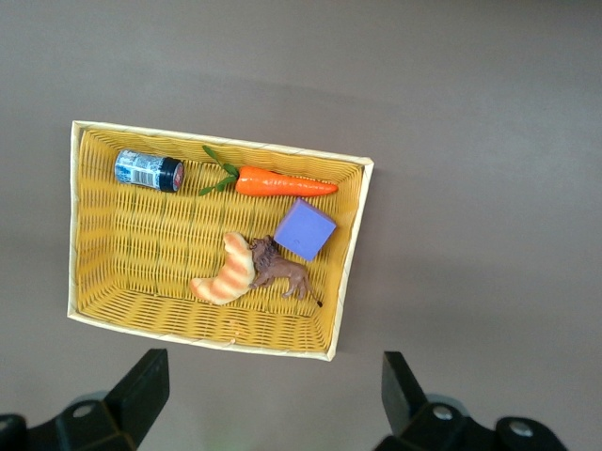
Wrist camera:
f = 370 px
Prompt: Give the depth of the yellow basket near (84,225) relative to the camera.
A: 506 mm
B: 2264 mm
C: 239 mm
D: 1070 mm
Response: A

Prompt: camera distance: point (300,202) less than point (39,397)?
A: Yes
B: No
Response: A

Prompt: How far would I have to move to get from the yellow basket near (84,225) to point (457,147) in a straight line?
A: 277 mm
B: 547 mm
Response: B

Prompt: How far apart are point (319,431) and point (39,397) in real space, point to point?
A: 475 mm
B: 974 mm
C: 113 mm
D: 231 mm
Response: A

Prompt: distance from camera to point (319,431)?
A: 217 mm
B: 613 mm
C: 365 mm
D: 1030 mm
Response: B

Prompt: What distance separates point (571,370) from the camera?
A: 1000 mm
B: 592 mm
Response: B

Prompt: what depth is point (77,107) at
A: 777 mm
B: 527 mm
Response: B

